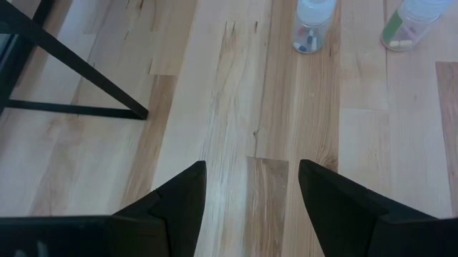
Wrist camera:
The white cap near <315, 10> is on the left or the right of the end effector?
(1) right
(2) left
1
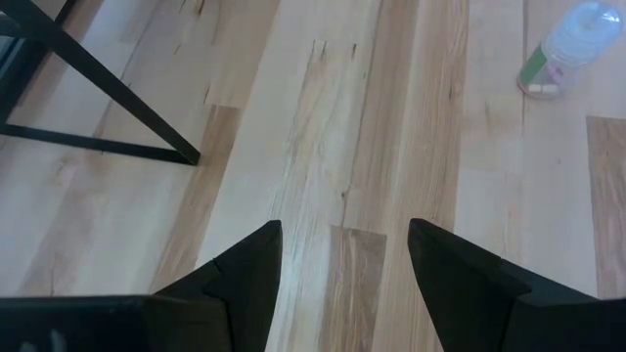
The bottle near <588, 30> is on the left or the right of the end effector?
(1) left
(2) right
2
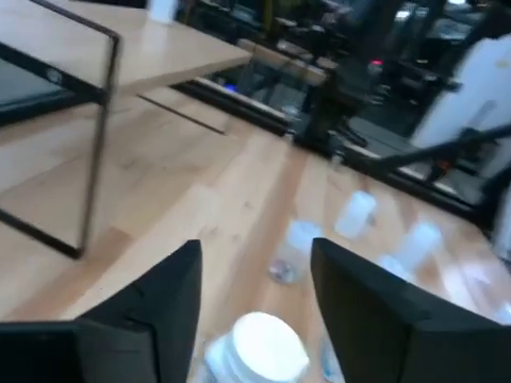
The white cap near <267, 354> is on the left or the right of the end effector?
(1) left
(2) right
2
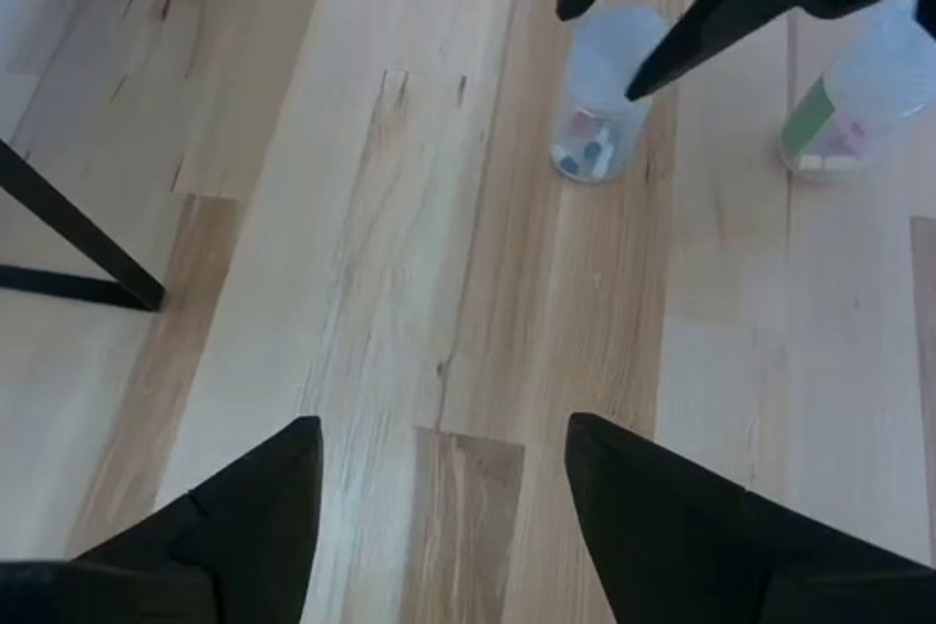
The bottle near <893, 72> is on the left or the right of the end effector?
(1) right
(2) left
1
